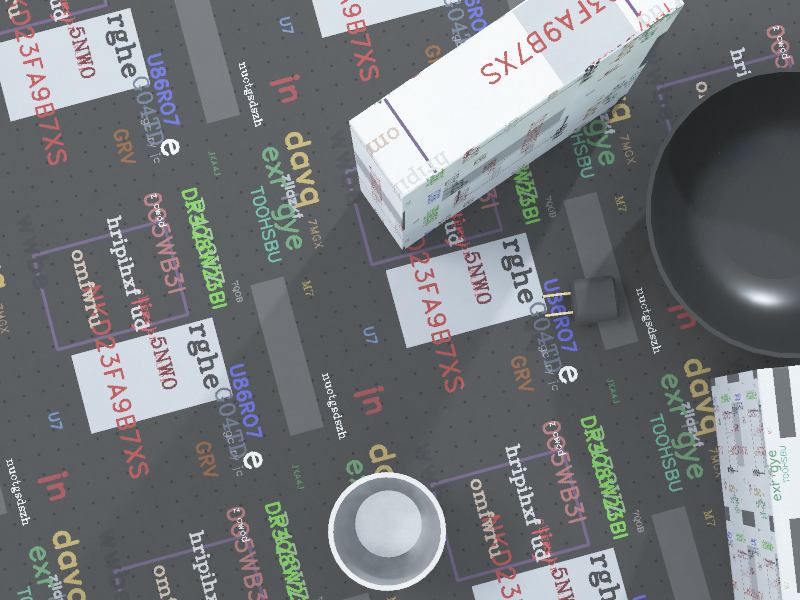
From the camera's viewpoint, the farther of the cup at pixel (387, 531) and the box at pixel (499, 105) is the cup.
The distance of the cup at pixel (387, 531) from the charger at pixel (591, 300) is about 0.2 m.
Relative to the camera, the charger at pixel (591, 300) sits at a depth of 1.2 m.
